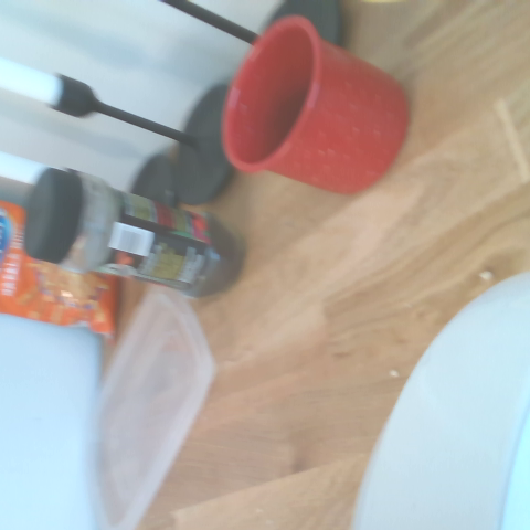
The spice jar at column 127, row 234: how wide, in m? 0.057 m
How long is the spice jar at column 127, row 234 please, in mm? 165 mm
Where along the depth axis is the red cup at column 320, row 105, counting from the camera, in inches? 14.0 in
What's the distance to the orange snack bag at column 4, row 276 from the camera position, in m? 0.676 m
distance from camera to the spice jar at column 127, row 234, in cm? 46.0 cm
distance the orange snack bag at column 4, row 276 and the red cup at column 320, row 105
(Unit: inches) 16.5 in
